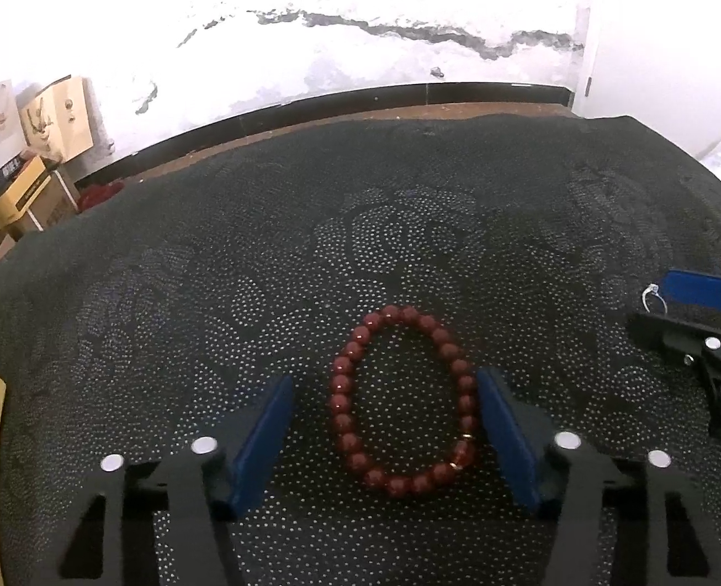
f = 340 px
Compare the spot at pixel (x=116, y=169) with the spot at pixel (x=224, y=380): which one is closer to the camera?

spot at pixel (x=224, y=380)

Compare the spot at pixel (x=454, y=353) with the spot at pixel (x=511, y=407): which one is closer to the camera?

spot at pixel (x=511, y=407)

Compare the spot at pixel (x=217, y=137) with the spot at pixel (x=338, y=341): which one is closer to the camera?

spot at pixel (x=338, y=341)

